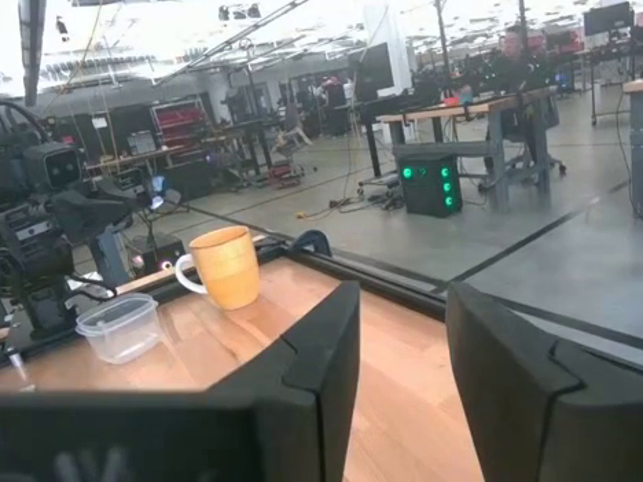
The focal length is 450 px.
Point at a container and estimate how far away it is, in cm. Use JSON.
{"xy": [118, 326], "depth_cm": 53.8}
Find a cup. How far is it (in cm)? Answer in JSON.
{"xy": [221, 256], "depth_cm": 60.5}
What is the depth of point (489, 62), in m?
3.719
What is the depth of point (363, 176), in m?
4.956
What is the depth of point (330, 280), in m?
0.677
